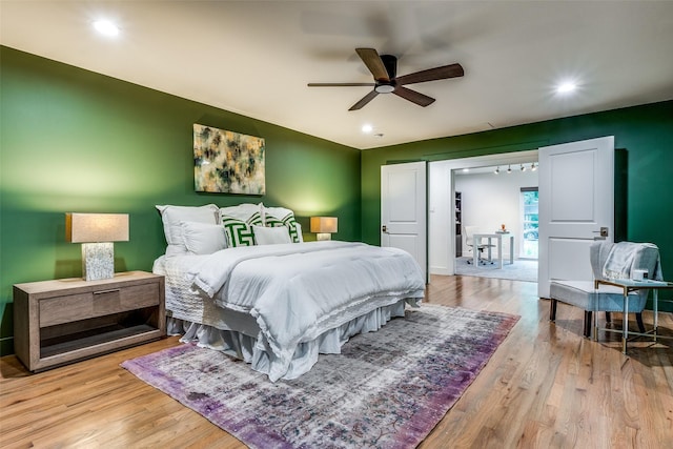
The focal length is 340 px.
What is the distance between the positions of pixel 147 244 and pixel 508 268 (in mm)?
6831

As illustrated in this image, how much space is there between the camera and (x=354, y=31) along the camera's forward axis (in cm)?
247

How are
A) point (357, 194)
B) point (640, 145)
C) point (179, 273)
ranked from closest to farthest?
point (179, 273) < point (640, 145) < point (357, 194)

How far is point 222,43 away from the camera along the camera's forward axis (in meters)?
2.64

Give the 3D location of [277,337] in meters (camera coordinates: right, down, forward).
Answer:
(-0.38, 0.72, 2.20)

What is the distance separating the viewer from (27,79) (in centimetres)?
279

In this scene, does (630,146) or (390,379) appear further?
(630,146)

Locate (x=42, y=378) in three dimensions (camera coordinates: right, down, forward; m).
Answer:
(-1.99, 1.04, 2.32)

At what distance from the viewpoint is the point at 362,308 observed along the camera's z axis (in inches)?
116

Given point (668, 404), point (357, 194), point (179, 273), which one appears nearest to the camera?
point (668, 404)

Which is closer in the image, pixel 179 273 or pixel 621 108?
pixel 179 273

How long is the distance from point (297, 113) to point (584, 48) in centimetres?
297

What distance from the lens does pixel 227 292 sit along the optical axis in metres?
2.55

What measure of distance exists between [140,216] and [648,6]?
436 cm

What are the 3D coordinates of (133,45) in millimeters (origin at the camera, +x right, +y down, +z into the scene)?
(-1585, -1392, 2670)

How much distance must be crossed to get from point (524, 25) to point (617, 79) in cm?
171

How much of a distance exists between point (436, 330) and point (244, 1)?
302cm

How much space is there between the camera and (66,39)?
2.59 meters

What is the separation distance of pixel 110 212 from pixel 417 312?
3.29 metres

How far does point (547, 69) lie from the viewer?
10.3ft

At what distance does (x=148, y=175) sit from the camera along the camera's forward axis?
11.6ft

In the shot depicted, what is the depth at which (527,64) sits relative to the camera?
3.02 meters

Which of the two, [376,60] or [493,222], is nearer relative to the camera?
[376,60]
